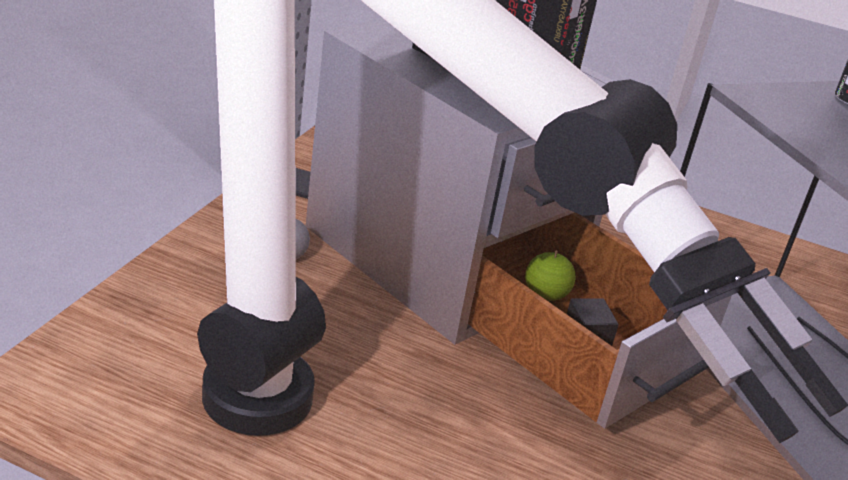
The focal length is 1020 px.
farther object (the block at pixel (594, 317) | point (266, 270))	The block at pixel (594, 317).
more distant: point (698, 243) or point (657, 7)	Point (657, 7).
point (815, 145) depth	1.1 metres.
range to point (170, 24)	4.0 metres.
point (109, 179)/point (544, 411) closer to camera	Point (544, 411).
